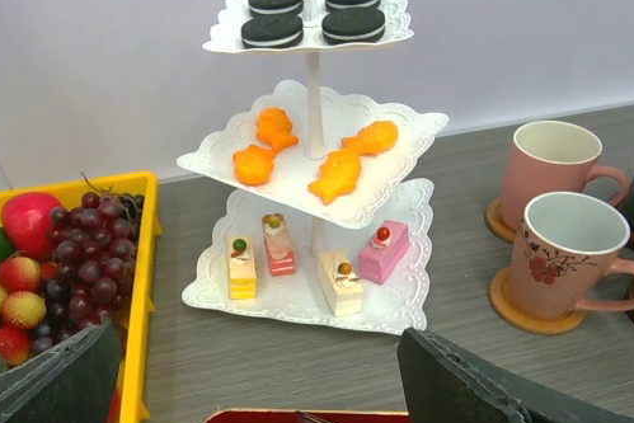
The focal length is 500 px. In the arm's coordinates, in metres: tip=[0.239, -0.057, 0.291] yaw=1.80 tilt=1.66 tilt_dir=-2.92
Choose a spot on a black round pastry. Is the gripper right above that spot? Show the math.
Black round pastry: at (355, 24)
Going straight down, the gripper lands: below the image
Gap right in the image: about 0.065 m
Gap up in the image: about 0.282 m
Image right, in the arm's axes = (cos(yaw), sin(yaw)) = (cos(1.80), sin(1.80)) = (-0.227, 0.974)
Image up, in the arm's axes = (-sin(yaw), cos(yaw)) = (-0.974, -0.227)
Move = gap right * image right + gap up * image up = 0.065 * (-0.227, 0.974) + 0.282 * (-0.974, -0.227) = (-0.289, -0.001) m
Goal = tip + move = (0.239, -0.057) + (-0.289, -0.001) = (-0.050, -0.058) m
Distance to move = sqrt((-0.289)^2 + (-0.001)^2) = 0.289 m
Lined up (within 0.02 m)? 0.289 >= 0.02, so no
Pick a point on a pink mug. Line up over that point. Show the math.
Pink mug: at (572, 234)
Going straight down, the gripper lands: below the image
Gap right in the image: about 0.265 m
Gap up in the image: about 0.254 m
Image right, in the arm's axes = (cos(yaw), sin(yaw)) = (cos(1.80), sin(1.80)) = (-0.227, 0.974)
Image up, in the arm's axes = (-sin(yaw), cos(yaw)) = (-0.974, -0.227)
Move = gap right * image right + gap up * image up = 0.265 * (-0.227, 0.974) + 0.254 * (-0.974, -0.227) = (-0.308, 0.200) m
Goal = tip + move = (0.239, -0.057) + (-0.308, 0.200) = (-0.069, 0.143) m
Distance to move = sqrt((-0.308)^2 + 0.200^2) = 0.367 m
Already lined up (within 0.02 m)? 0.367 >= 0.02, so no
